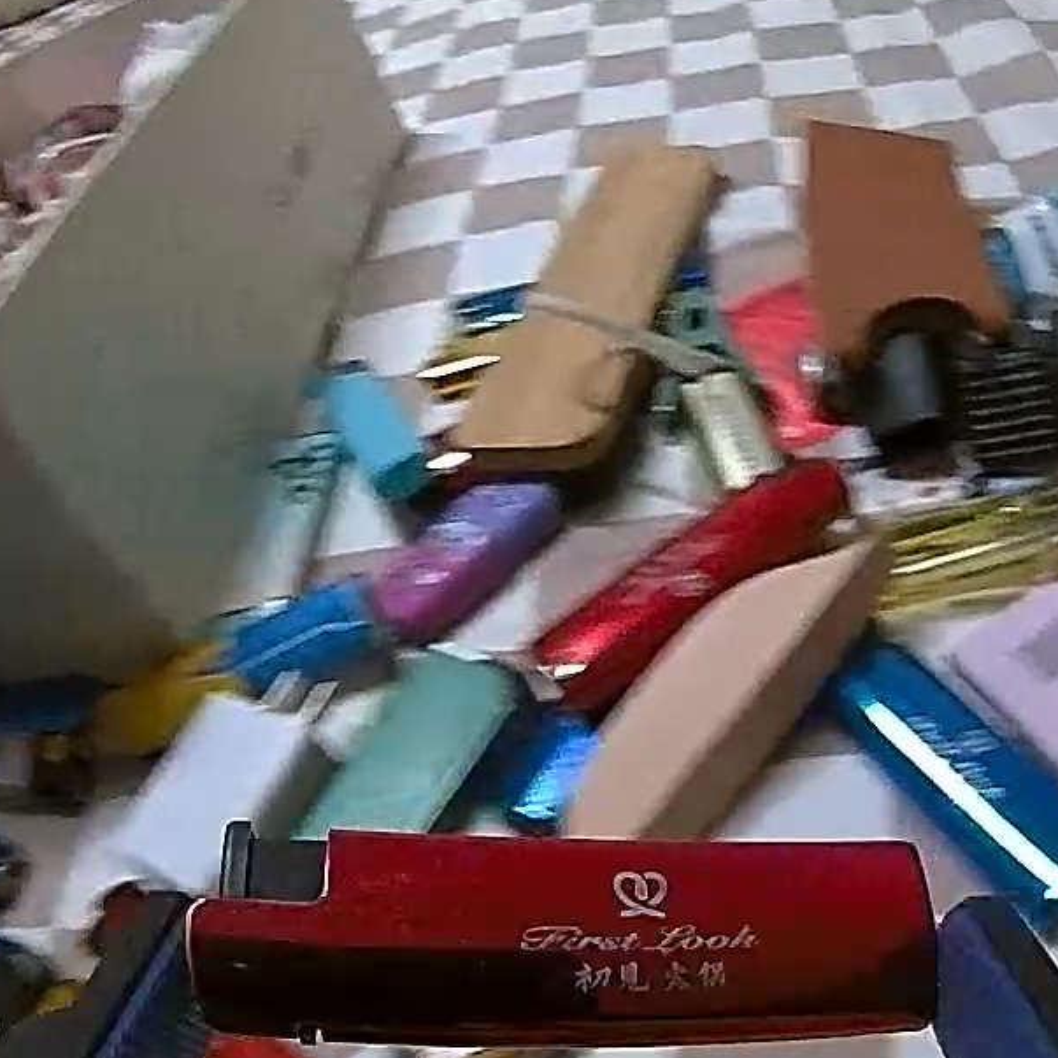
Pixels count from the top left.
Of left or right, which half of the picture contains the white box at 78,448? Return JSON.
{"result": "left"}

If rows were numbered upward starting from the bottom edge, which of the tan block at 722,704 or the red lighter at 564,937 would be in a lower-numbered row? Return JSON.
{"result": "the red lighter"}

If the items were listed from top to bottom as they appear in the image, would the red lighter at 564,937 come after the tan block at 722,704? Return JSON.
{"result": "yes"}

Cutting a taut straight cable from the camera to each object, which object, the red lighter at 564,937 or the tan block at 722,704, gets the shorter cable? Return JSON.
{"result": "the red lighter"}

